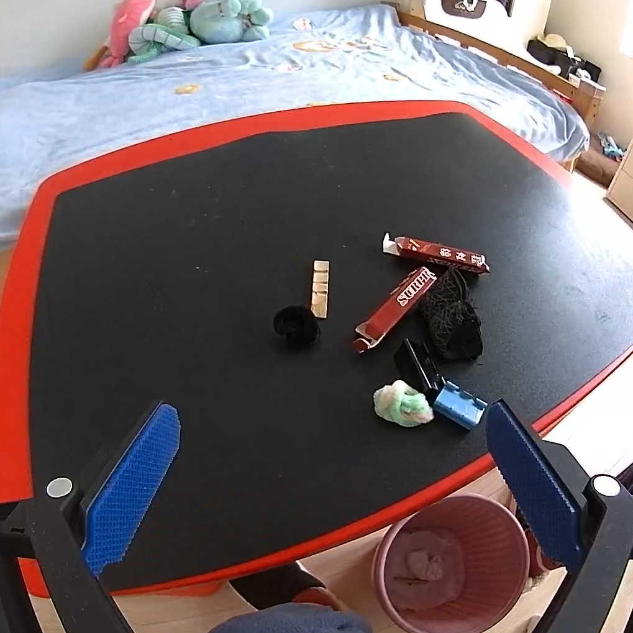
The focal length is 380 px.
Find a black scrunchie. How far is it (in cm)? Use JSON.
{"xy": [295, 325], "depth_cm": 26.1}
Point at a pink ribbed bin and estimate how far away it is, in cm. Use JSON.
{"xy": [491, 538], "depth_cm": 44.9}
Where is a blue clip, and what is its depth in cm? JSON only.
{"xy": [453, 403], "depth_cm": 23.0}
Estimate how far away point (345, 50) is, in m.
1.039
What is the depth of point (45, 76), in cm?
95.0
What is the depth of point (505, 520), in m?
0.417
